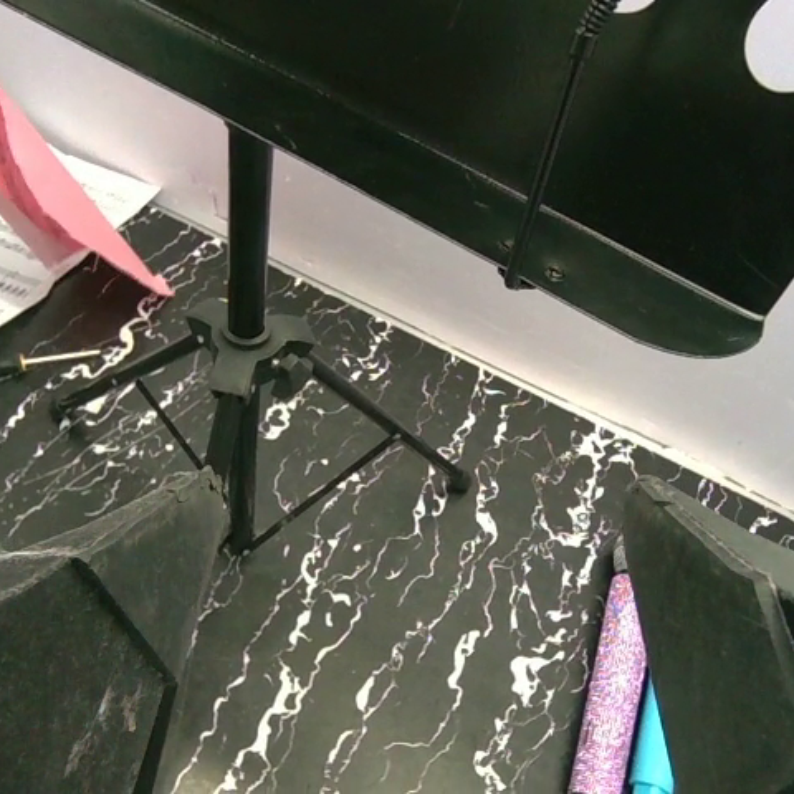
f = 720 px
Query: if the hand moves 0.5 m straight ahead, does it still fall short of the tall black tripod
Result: no
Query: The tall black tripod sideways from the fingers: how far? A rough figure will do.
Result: left 0.09 m
